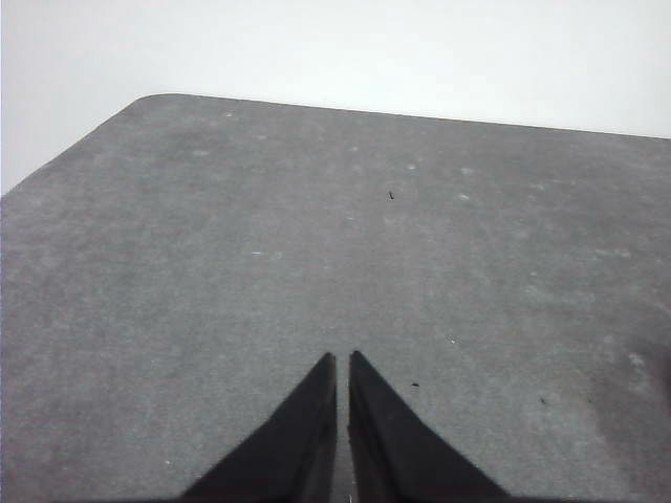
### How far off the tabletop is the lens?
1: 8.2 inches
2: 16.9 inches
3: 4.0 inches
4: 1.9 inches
1

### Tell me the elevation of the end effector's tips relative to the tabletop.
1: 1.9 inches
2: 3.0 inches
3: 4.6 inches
3

